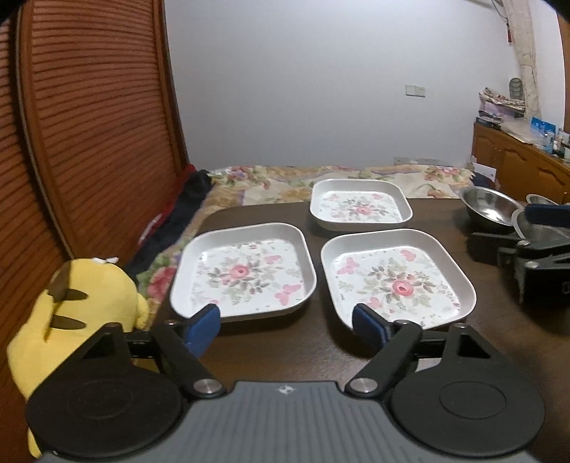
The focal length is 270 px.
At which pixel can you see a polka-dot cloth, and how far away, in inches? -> polka-dot cloth not found
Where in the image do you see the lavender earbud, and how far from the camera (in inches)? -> not in the image
